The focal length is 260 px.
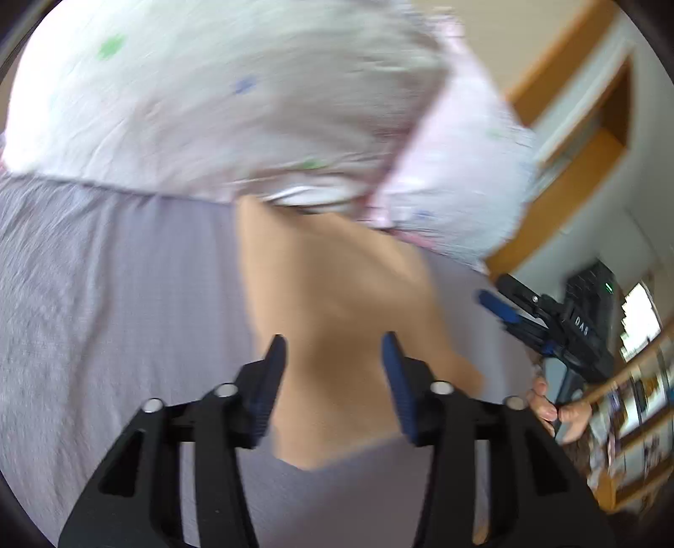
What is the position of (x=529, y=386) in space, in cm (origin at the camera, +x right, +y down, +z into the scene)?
(46.1, 25.7, 47.2)

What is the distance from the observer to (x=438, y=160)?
13.78 inches

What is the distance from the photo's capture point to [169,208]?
8.09 inches

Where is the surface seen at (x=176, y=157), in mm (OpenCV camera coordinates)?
(-145, -110, 183)

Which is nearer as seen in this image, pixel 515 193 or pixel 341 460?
pixel 341 460

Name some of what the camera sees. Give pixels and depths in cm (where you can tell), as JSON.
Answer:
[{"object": "folded tan garment", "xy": [337, 312], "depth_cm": 21.6}, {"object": "lilac bed sheet", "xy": [110, 295]}]

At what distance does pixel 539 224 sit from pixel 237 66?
6.927 ft

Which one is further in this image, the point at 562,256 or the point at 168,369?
the point at 562,256

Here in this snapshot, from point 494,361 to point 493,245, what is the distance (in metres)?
0.28

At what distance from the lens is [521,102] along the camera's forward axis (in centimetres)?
41.8

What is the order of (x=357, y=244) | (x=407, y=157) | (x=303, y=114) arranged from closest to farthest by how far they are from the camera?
(x=303, y=114) < (x=357, y=244) < (x=407, y=157)

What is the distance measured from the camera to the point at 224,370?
16.3cm

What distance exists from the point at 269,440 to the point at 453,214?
44.1 centimetres

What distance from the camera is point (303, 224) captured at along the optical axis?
274 mm

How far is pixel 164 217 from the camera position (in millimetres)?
197

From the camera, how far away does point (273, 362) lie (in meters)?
0.09

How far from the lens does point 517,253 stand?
66.21 inches

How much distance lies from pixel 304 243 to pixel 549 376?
27.4cm
